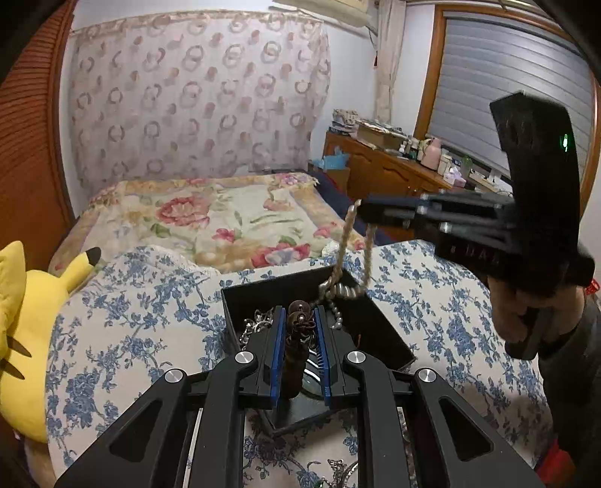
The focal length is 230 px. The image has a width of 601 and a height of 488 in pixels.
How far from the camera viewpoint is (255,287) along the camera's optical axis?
206mm

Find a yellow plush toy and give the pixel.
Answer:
[23, 338]

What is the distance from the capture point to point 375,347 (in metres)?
0.205

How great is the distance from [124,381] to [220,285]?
0.530 feet

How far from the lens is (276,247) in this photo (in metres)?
0.795

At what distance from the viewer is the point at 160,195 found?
1.010 meters

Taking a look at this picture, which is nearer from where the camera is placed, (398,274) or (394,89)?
(398,274)

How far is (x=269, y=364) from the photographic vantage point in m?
0.077

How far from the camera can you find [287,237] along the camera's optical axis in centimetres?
85.9

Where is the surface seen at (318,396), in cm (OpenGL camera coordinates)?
(1.6, -12.6, -18.0)

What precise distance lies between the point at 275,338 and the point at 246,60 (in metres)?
2.070

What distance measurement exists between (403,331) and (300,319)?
7.56 inches

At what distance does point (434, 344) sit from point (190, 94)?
203.0 cm

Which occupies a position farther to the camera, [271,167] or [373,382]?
[271,167]

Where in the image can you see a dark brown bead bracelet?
(295, 349)

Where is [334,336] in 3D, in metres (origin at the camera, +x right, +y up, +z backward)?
(0.015, -0.034, -0.094)

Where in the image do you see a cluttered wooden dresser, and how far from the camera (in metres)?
(387,169), 1.517 metres

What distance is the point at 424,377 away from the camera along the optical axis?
2.46 inches

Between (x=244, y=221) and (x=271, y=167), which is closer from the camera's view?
(x=244, y=221)

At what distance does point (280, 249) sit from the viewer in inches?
30.86

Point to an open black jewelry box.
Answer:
(240, 296)

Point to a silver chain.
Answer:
[254,324]
